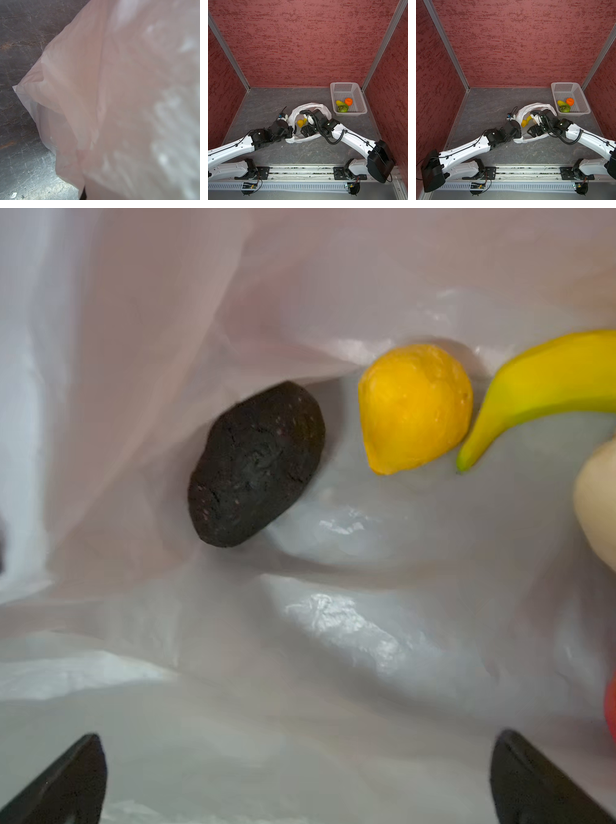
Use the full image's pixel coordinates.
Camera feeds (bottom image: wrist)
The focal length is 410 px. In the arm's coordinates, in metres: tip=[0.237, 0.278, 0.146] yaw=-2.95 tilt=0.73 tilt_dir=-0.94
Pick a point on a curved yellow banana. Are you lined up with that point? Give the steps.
Curved yellow banana: at (602, 370)
Going straight down, the gripper lands at: (383, 678)
Gap right in the image ≈ 0.101 m
Gap up in the image ≈ 0.128 m
Image right, in the arm's axes = (cos(yaw), sin(yaw)) = (cos(-2.95), sin(-2.95)) = (-0.982, -0.190)
Image up, in the arm's axes = (-sin(yaw), cos(yaw)) = (0.190, -0.982)
Move = gap right * image right + gap up * image up = 0.101 * (-0.982, -0.190) + 0.128 * (0.190, -0.982) = (-0.075, -0.145) m
Goal = tip + move = (0.237, 0.278) + (-0.075, -0.145) = (0.162, 0.133) m
Distance to move = sqrt((-0.075)^2 + (-0.145)^2) = 0.163 m
Lined up (within 0.02 m)? 0.163 >= 0.02, so no
